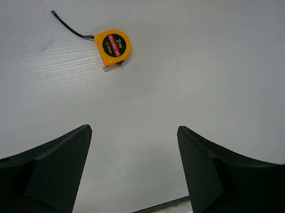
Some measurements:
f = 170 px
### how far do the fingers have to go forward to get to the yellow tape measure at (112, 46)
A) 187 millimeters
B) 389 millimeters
A

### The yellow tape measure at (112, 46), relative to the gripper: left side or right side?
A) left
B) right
A

